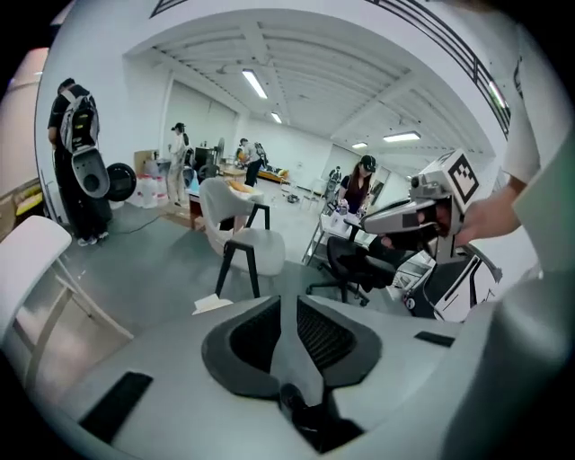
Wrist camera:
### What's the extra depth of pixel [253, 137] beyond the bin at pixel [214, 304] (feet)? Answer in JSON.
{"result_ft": 15.7}

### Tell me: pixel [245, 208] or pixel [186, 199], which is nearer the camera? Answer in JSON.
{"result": "pixel [245, 208]"}

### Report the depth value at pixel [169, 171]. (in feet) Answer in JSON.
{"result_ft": 6.1}

